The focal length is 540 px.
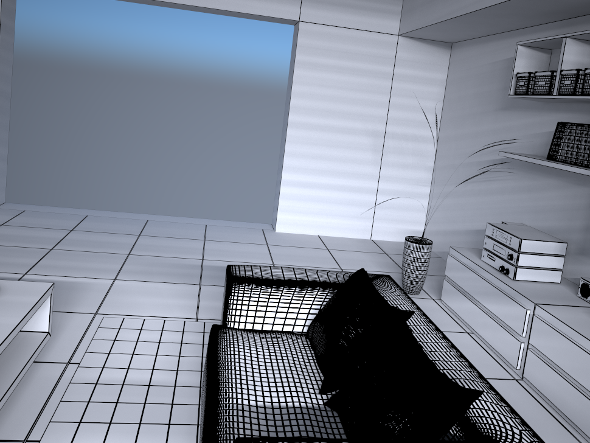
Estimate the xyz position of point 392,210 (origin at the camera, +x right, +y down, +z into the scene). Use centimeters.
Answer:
(108, -12, 592)

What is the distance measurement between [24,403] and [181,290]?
1531 mm

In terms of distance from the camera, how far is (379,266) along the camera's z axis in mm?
5009

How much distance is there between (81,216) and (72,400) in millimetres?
3371

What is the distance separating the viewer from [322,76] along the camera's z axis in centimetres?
547

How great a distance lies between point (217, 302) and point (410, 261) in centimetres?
153

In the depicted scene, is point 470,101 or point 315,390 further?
point 470,101

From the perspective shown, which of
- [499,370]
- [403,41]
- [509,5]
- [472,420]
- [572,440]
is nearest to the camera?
[472,420]

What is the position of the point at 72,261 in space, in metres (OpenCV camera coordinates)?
(-1.71, 0.30, 4.17)

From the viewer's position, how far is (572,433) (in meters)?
2.67

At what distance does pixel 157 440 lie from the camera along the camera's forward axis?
7.43 feet

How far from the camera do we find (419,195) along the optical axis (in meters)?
5.92

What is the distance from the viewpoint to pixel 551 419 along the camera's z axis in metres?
2.77

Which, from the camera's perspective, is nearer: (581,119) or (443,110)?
(581,119)

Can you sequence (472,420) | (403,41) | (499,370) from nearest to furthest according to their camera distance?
(472,420) < (499,370) < (403,41)

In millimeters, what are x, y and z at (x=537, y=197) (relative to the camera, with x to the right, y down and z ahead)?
(1807, -180, 3976)

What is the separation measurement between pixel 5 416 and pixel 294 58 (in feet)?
13.6

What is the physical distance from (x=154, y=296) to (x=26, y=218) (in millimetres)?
2278

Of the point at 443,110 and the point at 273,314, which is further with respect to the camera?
the point at 443,110

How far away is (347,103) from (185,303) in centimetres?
292

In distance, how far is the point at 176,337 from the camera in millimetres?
3150

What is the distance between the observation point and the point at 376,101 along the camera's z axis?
561 centimetres

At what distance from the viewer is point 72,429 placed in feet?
7.43
